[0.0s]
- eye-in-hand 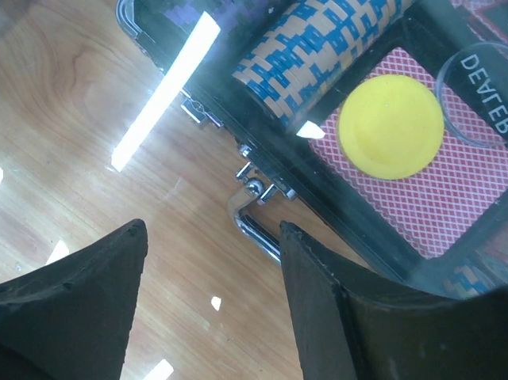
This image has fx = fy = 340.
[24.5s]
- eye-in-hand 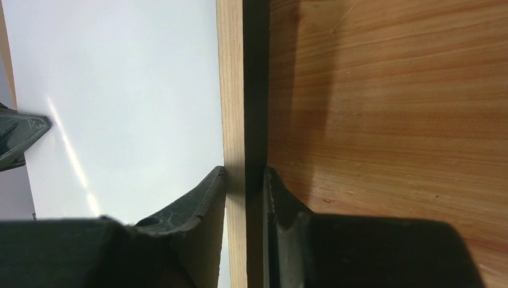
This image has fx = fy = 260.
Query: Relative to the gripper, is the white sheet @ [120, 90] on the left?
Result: Yes.
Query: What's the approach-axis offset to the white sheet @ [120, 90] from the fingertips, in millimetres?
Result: 99
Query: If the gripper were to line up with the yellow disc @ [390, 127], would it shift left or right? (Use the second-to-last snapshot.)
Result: right
